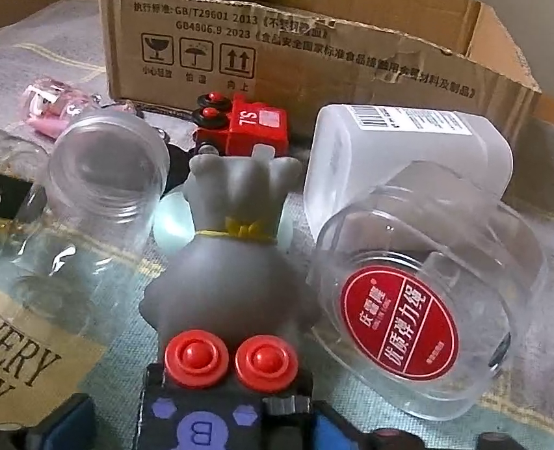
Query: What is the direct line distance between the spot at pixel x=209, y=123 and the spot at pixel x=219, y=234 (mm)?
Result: Around 99 millimeters.
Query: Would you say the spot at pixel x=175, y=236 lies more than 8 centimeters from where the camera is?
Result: Yes.
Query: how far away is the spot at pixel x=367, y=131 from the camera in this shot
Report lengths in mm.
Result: Around 188 millimeters.
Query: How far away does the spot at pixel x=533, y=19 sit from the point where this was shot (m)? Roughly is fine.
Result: Around 0.79 meters.
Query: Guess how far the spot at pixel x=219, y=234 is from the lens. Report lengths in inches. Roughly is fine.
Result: Around 6 inches.
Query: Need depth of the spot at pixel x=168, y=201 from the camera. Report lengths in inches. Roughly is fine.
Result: Around 8 inches.
